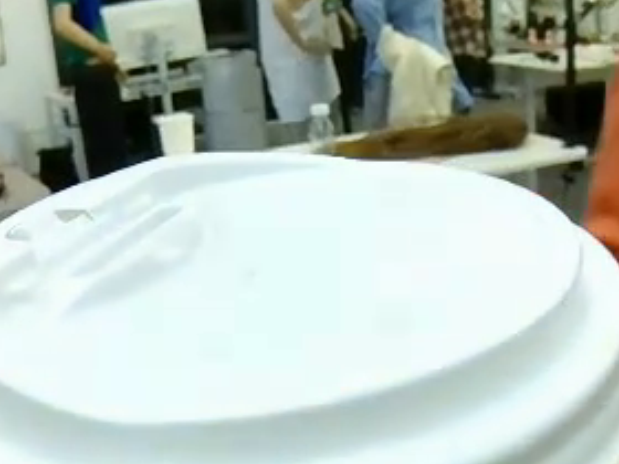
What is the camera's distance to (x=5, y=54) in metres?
5.967

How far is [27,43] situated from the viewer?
6.039 meters

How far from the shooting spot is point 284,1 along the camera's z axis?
10.100ft

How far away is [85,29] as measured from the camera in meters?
4.209

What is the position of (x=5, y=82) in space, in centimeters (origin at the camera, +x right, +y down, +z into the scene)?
(-236.6, -123.0, 600.5)

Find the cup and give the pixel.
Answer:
(270,403)

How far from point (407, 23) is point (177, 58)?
265.1cm

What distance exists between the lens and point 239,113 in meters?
4.872

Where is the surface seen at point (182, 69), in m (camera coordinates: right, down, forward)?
(-0.867, -1.141, 5.496)

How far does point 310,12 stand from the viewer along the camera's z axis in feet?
10.290

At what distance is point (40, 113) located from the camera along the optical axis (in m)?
6.203

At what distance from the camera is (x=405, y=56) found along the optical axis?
2.812m
